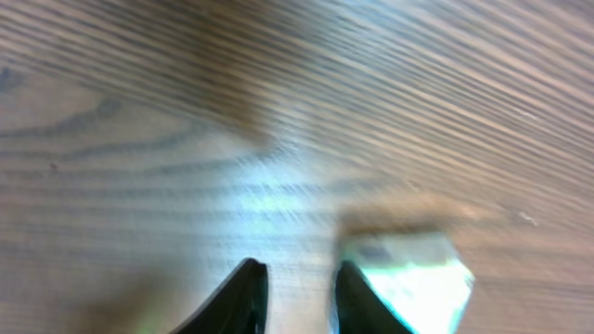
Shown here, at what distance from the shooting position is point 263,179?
0.416 ft

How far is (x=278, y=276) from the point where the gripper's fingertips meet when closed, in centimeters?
6.4

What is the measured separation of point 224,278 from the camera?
152 millimetres

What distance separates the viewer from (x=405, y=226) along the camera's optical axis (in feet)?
0.477

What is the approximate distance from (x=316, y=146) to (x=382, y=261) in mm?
60

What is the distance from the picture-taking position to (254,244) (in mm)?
143

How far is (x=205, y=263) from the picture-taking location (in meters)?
0.146

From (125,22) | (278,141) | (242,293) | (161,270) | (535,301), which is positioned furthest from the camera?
(535,301)

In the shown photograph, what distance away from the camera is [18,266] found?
0.452ft

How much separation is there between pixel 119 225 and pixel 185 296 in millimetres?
52

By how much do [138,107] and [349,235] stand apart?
0.345ft

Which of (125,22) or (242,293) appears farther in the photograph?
(125,22)

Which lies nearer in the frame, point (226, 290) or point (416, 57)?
point (226, 290)

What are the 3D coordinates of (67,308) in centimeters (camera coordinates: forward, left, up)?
(15.3, 11.8, -7.2)

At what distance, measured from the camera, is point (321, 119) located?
4.59 inches

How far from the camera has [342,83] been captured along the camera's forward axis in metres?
0.111

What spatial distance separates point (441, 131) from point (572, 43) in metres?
0.054

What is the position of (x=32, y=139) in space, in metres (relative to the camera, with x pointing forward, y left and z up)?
(0.111, 0.099, 0.011)

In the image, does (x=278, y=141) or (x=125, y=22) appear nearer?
(x=125, y=22)

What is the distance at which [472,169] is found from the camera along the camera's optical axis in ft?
0.437

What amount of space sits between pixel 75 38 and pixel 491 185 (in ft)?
0.571

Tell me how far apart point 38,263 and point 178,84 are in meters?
0.112

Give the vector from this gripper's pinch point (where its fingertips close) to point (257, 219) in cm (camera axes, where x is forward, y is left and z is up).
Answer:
(4.1, 1.7, 1.0)

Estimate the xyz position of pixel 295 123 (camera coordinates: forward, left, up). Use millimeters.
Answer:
(117, 1, 17)

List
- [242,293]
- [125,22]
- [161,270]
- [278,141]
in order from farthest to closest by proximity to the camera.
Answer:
[161,270] → [278,141] → [125,22] → [242,293]

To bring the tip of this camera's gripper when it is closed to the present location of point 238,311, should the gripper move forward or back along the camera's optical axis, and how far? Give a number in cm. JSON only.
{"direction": "back", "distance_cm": 3.1}

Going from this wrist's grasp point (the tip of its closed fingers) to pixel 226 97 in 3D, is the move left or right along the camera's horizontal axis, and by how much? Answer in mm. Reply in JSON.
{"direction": "left", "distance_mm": 25}
